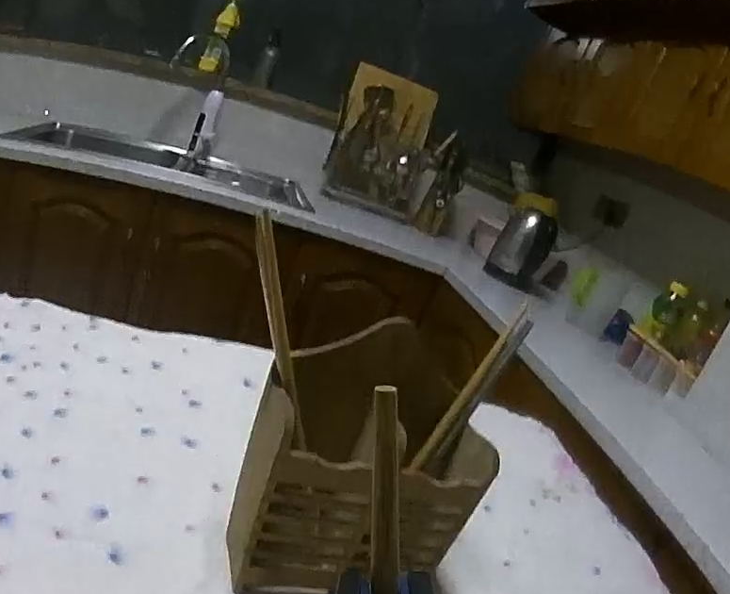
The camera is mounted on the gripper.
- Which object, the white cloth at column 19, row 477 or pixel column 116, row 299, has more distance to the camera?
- Pixel column 116, row 299, I'd say.
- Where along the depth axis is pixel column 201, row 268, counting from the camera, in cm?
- 132.9 cm or so.
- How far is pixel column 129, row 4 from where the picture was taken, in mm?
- It's roughly 1638 mm from the lens.
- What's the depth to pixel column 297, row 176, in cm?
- Approximately 183.8 cm.
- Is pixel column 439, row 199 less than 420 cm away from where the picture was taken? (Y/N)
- Y
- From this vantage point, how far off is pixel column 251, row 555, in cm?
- Roughly 32.9 cm from the viewpoint.
